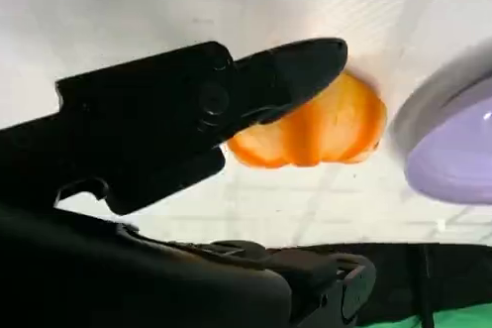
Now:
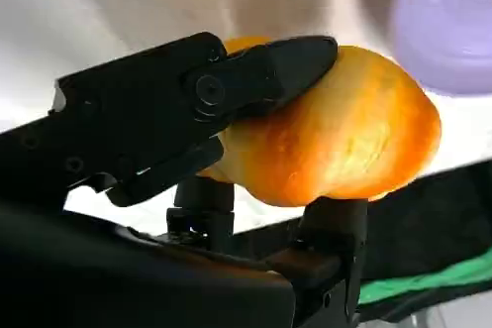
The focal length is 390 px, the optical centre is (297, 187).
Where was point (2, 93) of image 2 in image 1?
hidden
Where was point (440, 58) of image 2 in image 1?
[428, 171]
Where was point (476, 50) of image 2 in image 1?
[452, 172]
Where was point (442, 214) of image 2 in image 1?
[375, 278]
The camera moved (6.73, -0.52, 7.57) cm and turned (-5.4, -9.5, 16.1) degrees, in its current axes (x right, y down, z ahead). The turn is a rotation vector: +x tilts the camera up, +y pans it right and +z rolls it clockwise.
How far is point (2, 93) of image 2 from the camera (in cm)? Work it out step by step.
Match in image 1: hidden, so can't triangulate
Depth by eye ~ 20.0 cm
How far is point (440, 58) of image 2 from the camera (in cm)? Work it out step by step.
Match in image 1: (428, 171)
Lens distortion: small
With the camera's turn undone = (428, 171) rotated by (5.4, 9.5, -16.1) degrees = (490, 83)
Shift in x = 490 - 440 = 50 px
Pixels from centre = 490 - 297 = 193 px
Depth = (focal length * move right - pixels from centre * move ahead) / shift = (390 * 6.73 - 193 * 7.57) / 50 = (2624.7 - 1461.01) / 50 = 1163.69 / 50 = 23.3 cm
